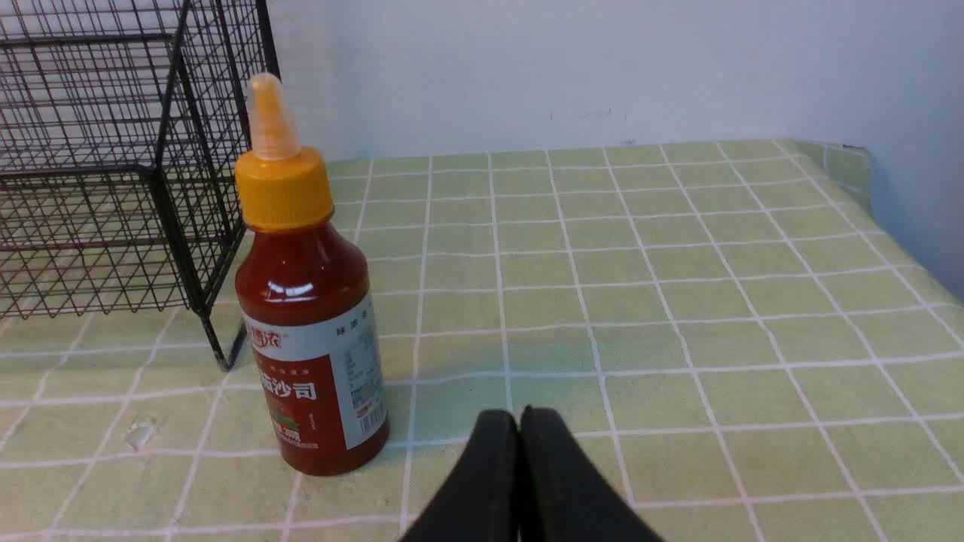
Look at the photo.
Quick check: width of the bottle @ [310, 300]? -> About 51 millimeters, judging by the image.
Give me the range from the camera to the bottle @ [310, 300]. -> Close to 257 millimeters.
